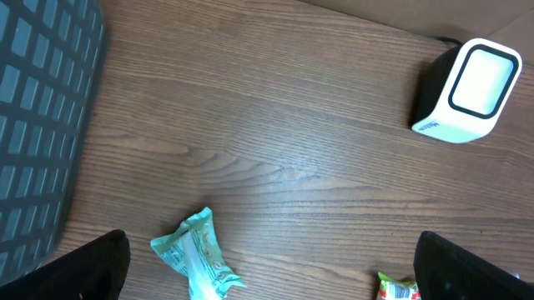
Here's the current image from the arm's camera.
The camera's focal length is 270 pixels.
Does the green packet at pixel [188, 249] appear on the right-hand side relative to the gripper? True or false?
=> false
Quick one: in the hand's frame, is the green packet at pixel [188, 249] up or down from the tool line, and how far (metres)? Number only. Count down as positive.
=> 0.168
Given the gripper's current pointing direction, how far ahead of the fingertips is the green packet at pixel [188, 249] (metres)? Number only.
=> 0.160
